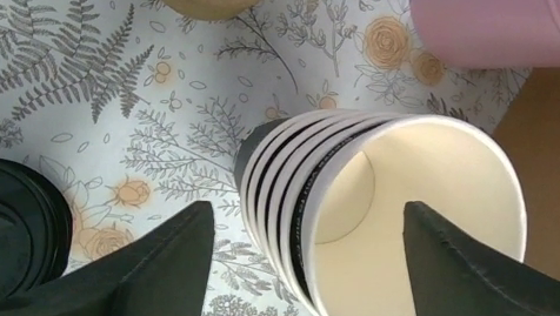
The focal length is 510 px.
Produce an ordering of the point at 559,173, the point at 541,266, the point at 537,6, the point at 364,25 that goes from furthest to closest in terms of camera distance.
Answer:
1. the point at 364,25
2. the point at 559,173
3. the point at 541,266
4. the point at 537,6

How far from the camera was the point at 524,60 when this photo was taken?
0.305 meters

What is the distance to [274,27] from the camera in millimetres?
349

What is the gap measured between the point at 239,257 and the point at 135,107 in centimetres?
12.6

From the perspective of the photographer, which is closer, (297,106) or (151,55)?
(151,55)

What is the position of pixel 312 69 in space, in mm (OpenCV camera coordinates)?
(24, -63, 361)

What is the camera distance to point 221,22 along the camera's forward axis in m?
0.340

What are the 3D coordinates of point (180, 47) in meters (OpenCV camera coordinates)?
(-0.065, -0.073, 0.336)

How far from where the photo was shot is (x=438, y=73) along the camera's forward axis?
0.386 m

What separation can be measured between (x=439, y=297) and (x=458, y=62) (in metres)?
0.305

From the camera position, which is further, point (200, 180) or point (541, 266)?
point (200, 180)

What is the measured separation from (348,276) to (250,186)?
0.065 metres

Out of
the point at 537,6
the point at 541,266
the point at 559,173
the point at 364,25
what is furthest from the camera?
the point at 364,25

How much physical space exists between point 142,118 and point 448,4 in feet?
0.711

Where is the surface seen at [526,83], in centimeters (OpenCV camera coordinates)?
(20.6, -6.2, 40.6)

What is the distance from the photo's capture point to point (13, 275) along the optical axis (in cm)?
28.4

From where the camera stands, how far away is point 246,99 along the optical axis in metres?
0.352

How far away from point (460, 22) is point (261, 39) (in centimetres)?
13.4

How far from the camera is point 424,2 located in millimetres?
357

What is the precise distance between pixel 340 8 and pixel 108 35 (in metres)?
0.158

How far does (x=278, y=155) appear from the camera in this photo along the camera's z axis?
225 millimetres

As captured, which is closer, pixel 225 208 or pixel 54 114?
pixel 54 114

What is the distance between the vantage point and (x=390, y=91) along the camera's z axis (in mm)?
377
